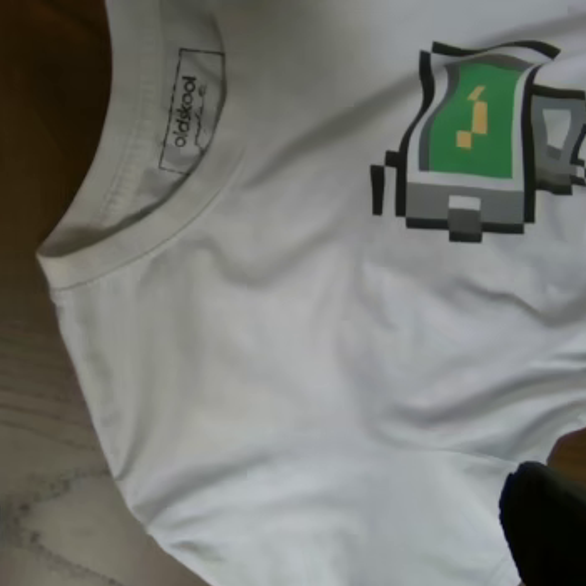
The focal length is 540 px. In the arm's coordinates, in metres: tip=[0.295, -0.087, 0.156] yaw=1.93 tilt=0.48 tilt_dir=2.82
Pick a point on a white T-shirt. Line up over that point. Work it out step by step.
White T-shirt: at (416, 241)
Going straight down, the gripper lands at: (137, 341)
Error right in the picture ≈ 0.146 m
Error up in the picture ≈ 0.049 m
Picture right, in the arm's axes = (cos(yaw), sin(yaw)) = (cos(1.93), sin(1.93)) = (-0.352, 0.936)
Picture up, in the arm's axes = (-sin(yaw), cos(yaw)) = (-0.936, -0.352)
Move = error right × picture right + error up × picture up = 0.146 × (-0.352, 0.936) + 0.049 × (-0.936, -0.352) = (-0.097, 0.119) m
Target = tip + move = (0.295, -0.087) + (-0.097, 0.119) = (0.198, 0.032) m
Length of the move = √((-0.097)² + 0.119²) = 0.154 m
Already lined up (within 0.02 m)? 0.154 ≥ 0.02, so no
